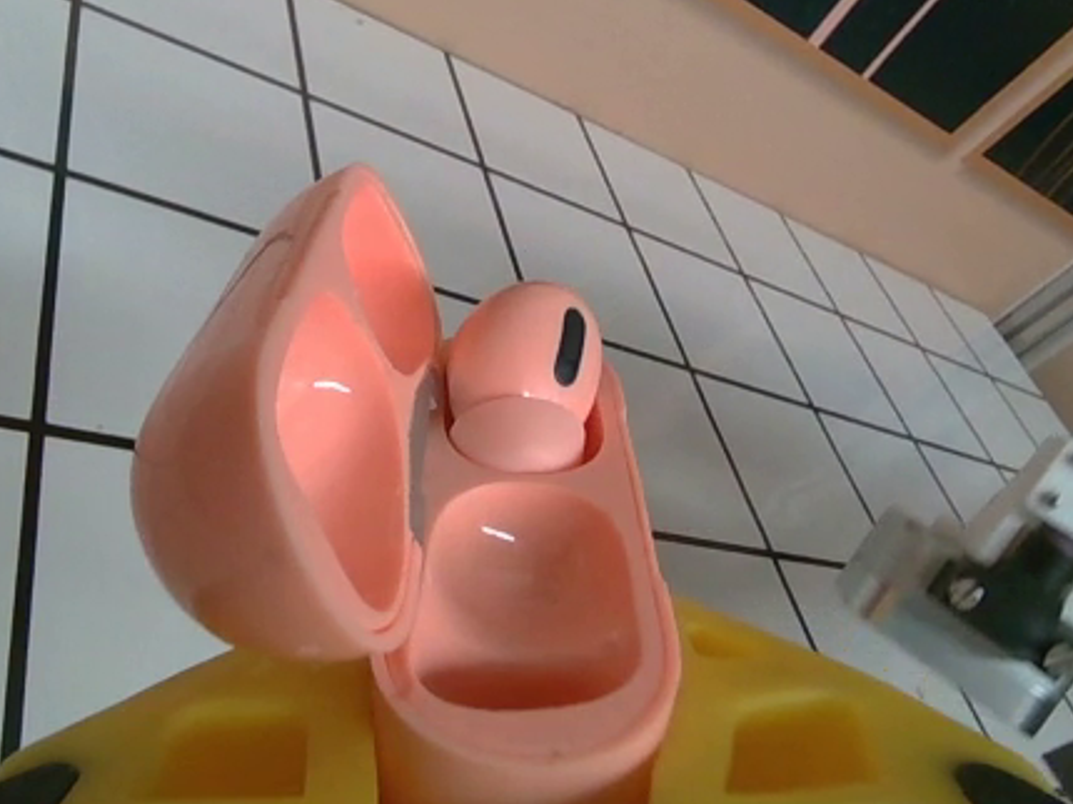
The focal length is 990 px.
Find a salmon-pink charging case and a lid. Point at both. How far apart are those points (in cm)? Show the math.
Salmon-pink charging case: at (315, 518), depth ≈ 6.4 cm
Lid: at (275, 455), depth ≈ 6.2 cm
Offset in the image plane ≈ 0.5 cm
Depth offset = 6.4 - 6.2 = 0.2 cm
Distance = sqrt(offset in the image plane^2 + depth offset^2) = sqrt(0.5^2 + 0.2^2) = 0.5 cm
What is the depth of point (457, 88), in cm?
53.4
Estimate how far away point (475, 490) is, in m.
0.08
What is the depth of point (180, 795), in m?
0.07
